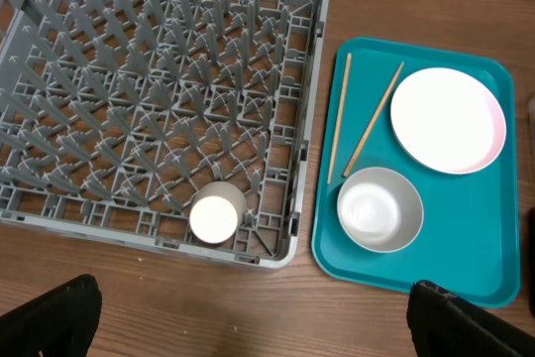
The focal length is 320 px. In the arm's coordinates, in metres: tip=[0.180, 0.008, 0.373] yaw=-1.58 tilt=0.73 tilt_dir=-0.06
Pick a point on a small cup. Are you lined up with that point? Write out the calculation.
Small cup: pixel (218, 209)
Going straight down, the gripper lands at: (242, 275)
Offset right in the picture ≈ -0.030 m
Offset up in the picture ≈ 0.075 m
Picture right, in the arm's axes = (cos(yaw), sin(yaw)) = (cos(-1.58), sin(-1.58)) = (-0.009, -1.000)
Picture up, in the arm's axes = (-sin(yaw), cos(yaw)) = (1.000, -0.009)
Move = offset right × picture right + offset up × picture up = -0.030 × (-0.009, -1.000) + 0.075 × (1.000, -0.009) = (0.075, 0.029) m
New position = tip + move = (0.180, 0.008) + (0.075, 0.029) = (0.255, 0.037) m
Length of the move = √(0.075² + 0.029²) = 0.080 m
Lined up (within 0.02 m)? 0.080 ≥ 0.02, so no
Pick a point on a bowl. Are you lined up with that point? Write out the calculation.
Bowl: pixel (378, 206)
Going straight down, the gripper lands at: (242, 275)
Offset right in the picture ≈ 0.204 m
Offset up in the picture ≈ 0.102 m
Picture right, in the arm's axes = (cos(yaw), sin(yaw)) = (cos(-1.58), sin(-1.58)) = (-0.009, -1.000)
Picture up, in the arm's axes = (-sin(yaw), cos(yaw)) = (1.000, -0.009)
Move = offset right × picture right + offset up × picture up = 0.204 × (-0.009, -1.000) + 0.102 × (1.000, -0.009) = (0.100, -0.205) m
New position = tip + move = (0.180, 0.008) + (0.100, -0.205) = (0.280, -0.197) m
Length of the move = √(0.100² + (-0.205)²) = 0.228 m
Lined up (within 0.02 m)? 0.228 ≥ 0.02, so no
